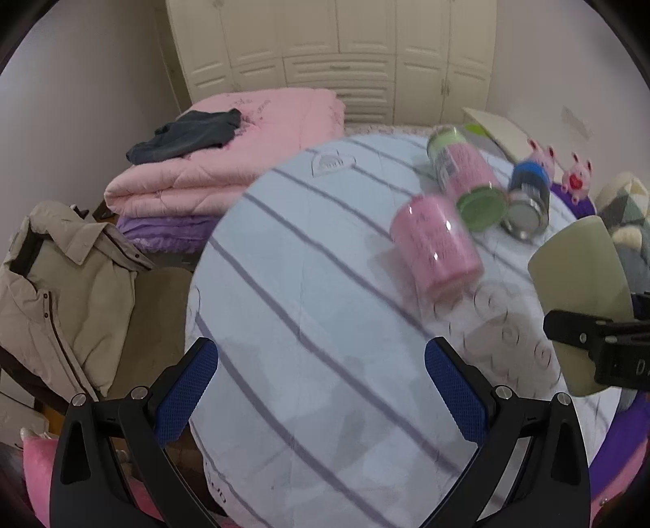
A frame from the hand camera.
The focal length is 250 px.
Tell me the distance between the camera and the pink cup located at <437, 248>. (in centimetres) Close to 16.5 centimeters.
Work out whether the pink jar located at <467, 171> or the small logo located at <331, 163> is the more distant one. The small logo, it's more distant.
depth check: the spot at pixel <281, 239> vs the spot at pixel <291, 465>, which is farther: Farther: the spot at pixel <281, 239>
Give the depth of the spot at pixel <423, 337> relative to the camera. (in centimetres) Around 17.4 centimeters.
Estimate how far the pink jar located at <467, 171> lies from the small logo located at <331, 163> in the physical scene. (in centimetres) The distance is about 17.9 centimeters.
